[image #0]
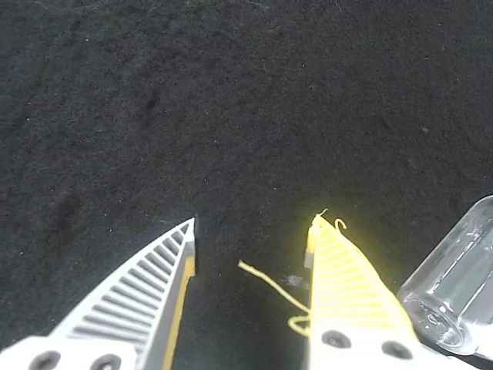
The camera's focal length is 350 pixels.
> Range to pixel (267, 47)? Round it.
9 inches
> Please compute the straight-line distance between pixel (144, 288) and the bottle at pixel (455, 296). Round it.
6 inches
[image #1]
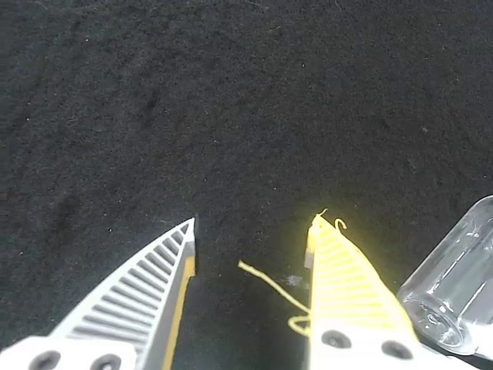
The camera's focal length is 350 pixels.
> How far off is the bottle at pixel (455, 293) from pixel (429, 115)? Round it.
5 inches
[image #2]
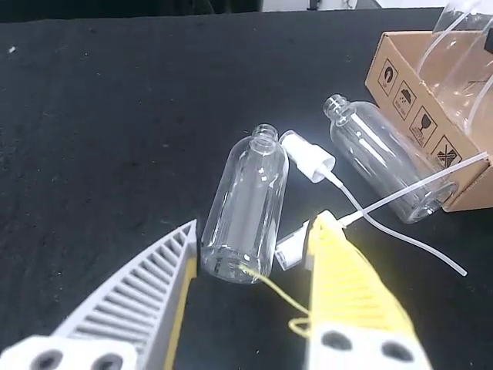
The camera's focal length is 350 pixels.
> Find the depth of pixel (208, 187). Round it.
11 inches
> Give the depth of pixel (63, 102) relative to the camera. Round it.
13 inches
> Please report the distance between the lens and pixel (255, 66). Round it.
15 inches
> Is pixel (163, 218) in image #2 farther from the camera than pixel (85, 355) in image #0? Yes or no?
yes
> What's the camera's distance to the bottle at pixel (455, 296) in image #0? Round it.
7 inches
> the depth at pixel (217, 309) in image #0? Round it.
7 inches
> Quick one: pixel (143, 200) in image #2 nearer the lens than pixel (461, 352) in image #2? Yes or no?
no
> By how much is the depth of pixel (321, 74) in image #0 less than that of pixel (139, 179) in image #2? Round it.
2 inches
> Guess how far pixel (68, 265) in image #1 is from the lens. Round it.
7 inches
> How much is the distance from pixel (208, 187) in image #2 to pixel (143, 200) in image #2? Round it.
2 inches
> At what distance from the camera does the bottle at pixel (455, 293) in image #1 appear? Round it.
7 inches
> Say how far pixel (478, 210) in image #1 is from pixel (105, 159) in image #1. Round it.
8 inches
